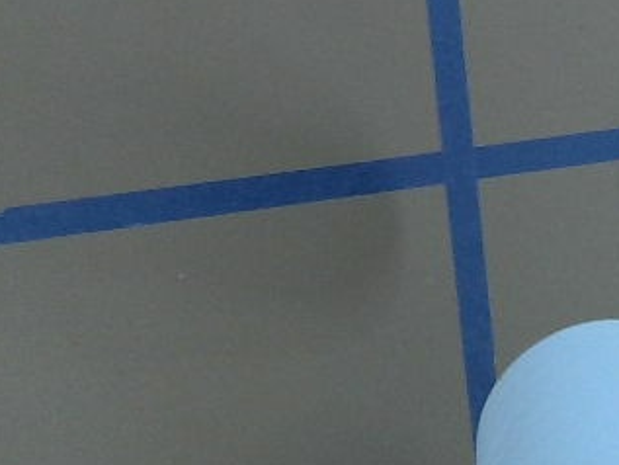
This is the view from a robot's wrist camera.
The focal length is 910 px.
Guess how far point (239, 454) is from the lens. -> roughly 28.3 centimetres
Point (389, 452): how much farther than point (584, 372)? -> roughly 12.2 centimetres
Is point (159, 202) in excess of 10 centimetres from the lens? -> yep
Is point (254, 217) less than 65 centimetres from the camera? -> yep
